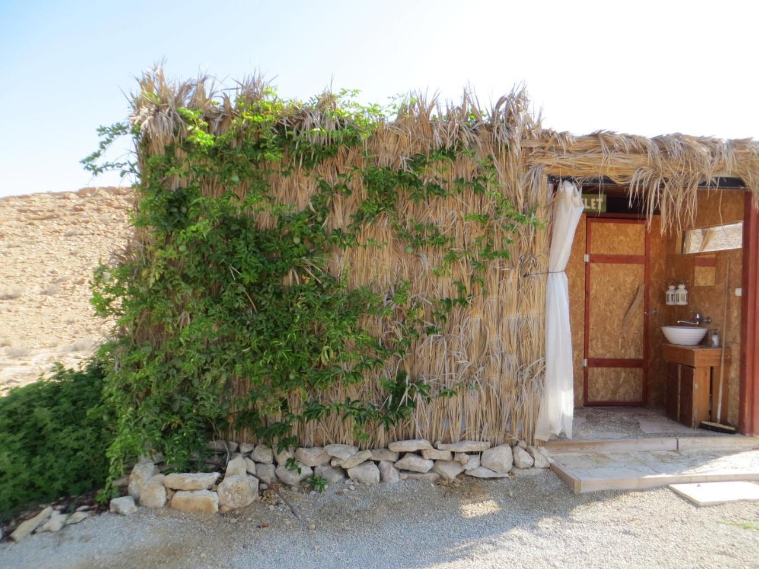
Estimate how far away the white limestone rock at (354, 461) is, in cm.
364.6
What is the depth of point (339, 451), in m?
3.641
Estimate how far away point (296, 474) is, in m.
3.535
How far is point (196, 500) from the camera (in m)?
3.117
